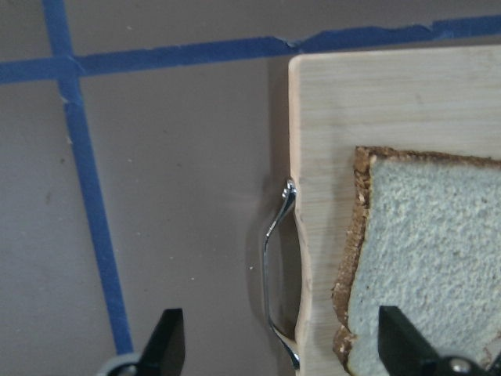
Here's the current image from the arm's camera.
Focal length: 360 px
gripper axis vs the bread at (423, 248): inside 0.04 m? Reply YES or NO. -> NO.
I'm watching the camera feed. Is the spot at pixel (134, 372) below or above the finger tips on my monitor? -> Below.
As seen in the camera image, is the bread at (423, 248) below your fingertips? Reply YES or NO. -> NO.
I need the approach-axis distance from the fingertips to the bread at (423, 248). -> 25 mm.
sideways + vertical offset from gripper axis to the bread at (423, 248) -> 75 mm right; 26 mm up.
